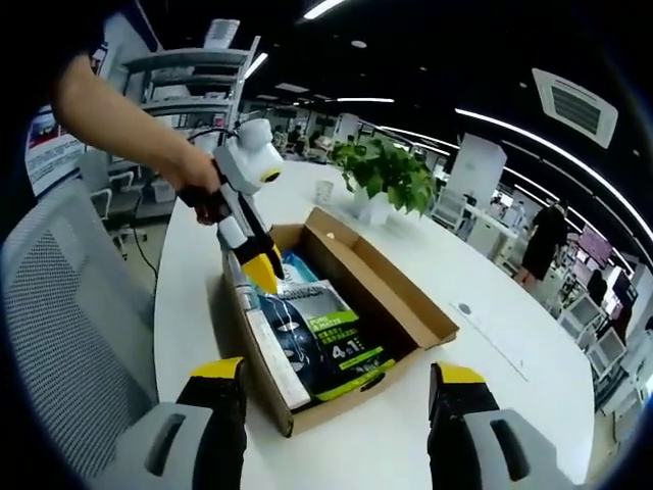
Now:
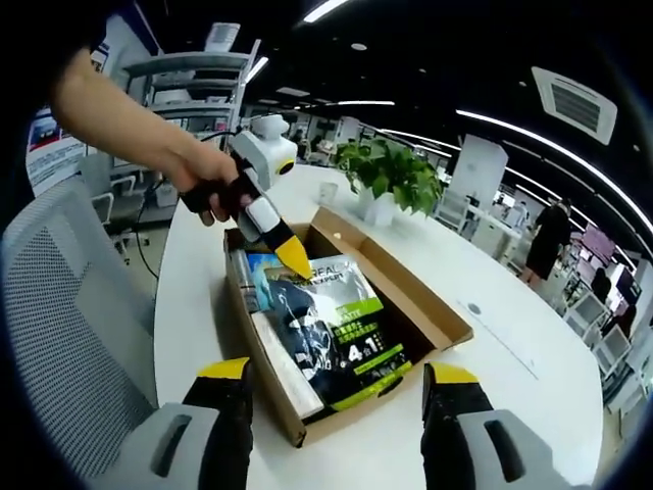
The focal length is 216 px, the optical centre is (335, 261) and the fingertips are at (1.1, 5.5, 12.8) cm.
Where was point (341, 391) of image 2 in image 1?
[326, 384]
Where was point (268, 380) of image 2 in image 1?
[261, 373]
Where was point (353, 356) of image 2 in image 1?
[336, 354]
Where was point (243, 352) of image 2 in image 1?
[238, 347]
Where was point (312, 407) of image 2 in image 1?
[300, 399]
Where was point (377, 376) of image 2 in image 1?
[360, 371]
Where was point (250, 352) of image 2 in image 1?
[245, 347]
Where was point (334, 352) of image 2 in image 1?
[318, 351]
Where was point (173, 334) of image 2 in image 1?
[173, 329]
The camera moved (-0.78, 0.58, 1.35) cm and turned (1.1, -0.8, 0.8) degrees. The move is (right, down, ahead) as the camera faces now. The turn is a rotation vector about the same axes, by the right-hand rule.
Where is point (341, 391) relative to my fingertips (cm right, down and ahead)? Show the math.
Match in image 1: (326, 384)
Lens distortion: large, but it has little effect on this depth
With the camera's turn undone = (326, 384) rotated by (-1.1, 0.8, -0.8) degrees = (331, 390)
Parallax in x = 331 - 341 = -10 px
Pixels from centre = 331 - 335 = -4 px
Depth = (focal length × move right - pixels from centre × move ahead) / parallax = (216 × (-0.78) - (-4) × 1.35) / (-10) = (-168.48 - (-5.4)) / (-10) = -163.08 / (-10) = 16.3 cm
Right of the camera ≈ 0.5 cm
Down from the camera ≈ 11.2 cm
From the fingertips = (right, down, depth) - fingertips = (0.5, 11.2, 16.3) - (1.1, 5.5, 12.8) = (-0.6, 5.7, 3.5) cm
Between the fingers? no
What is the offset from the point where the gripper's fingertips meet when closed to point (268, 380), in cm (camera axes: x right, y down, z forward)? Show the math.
Match in image 1: (261, 373)
Lens distortion: too large to triangulate
Estimated depth ≈ 16.6 cm
Right of the camera ≈ -6.0 cm
Down from the camera ≈ 10.6 cm
From the fingertips = (right, down, depth) - fingertips = (-6.0, 10.6, 16.6) - (1.1, 5.5, 12.8) = (-7.1, 5.1, 3.8) cm
Between the fingers? no
